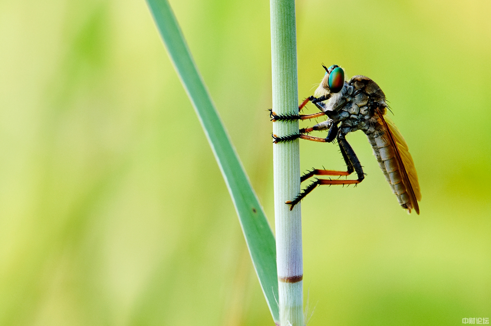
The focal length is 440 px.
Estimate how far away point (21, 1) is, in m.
0.06
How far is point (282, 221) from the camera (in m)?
0.03
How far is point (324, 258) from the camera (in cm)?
6.9
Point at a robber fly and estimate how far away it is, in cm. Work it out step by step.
Pixel: (354, 117)
Edge pixels: (316, 89), (418, 213)
Size in the image = sqrt((418 - 316)^2 + (213 - 89)^2) = 161 px
Physical size: about 2.2 cm
Distance from the camera = focal length * physical size / size in the image = 440 * 2.2 / 161 = 6.0 cm
